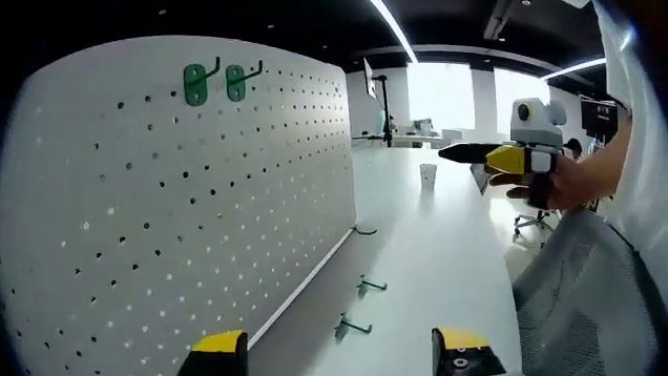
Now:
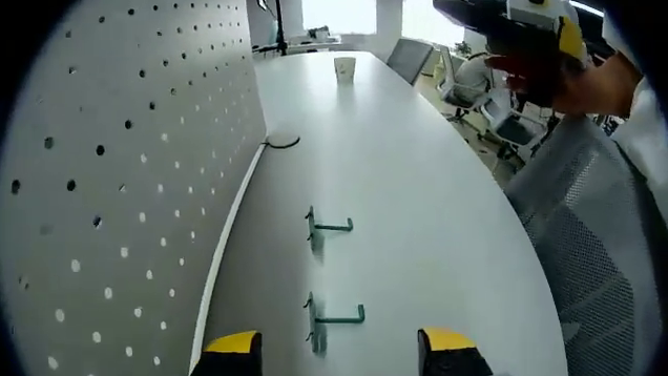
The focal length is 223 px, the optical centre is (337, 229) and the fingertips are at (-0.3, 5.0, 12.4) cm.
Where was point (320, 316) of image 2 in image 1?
[345, 321]
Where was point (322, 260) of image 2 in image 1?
[361, 300]
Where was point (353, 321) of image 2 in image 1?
[362, 330]
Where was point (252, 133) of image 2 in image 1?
[341, 209]
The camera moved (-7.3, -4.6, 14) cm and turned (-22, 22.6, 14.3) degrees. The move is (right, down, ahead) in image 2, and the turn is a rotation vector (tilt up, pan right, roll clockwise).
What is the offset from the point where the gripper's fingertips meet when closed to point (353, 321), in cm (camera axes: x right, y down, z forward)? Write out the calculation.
Match in image 1: (362, 330)
Lens distortion: small
Without the rotation = (362, 330) rotated by (22, -22.6, -14.3) degrees = (286, 241)
Disparity in y = 241 - 321 = -80 px
Pixels from centre = 241 - 229 = 12 px
Depth = (focal length * move down - pixels from centre * move ahead) / disparity = (223 * (-4.6) - 12 * 14) / (-80) = (-1025.8 - 168) / (-80) = -1193.8 / (-80) = 14.9 cm
Right of the camera ≈ 1.1 cm
Down from the camera ≈ 6.6 cm
Offset = (right, down, depth) - fingertips = (1.1, 6.6, 14.9) - (-0.3, 5.0, 12.4) = (1.4, 1.6, 2.5) cm
Between the fingers? no
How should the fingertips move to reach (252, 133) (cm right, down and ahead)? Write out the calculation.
Match in image 1: (341, 209)
Lens distortion: too large to triangulate
Estimated depth ≈ 27.7 cm
Right of the camera ≈ -12.0 cm
Down from the camera ≈ -13.5 cm
Offset = (right, down, depth) - fingertips = (-12.0, -13.5, 27.7) - (-0.3, 5.0, 12.4) = (-11.7, -18.5, 15.3) cm
Between the fingers? no
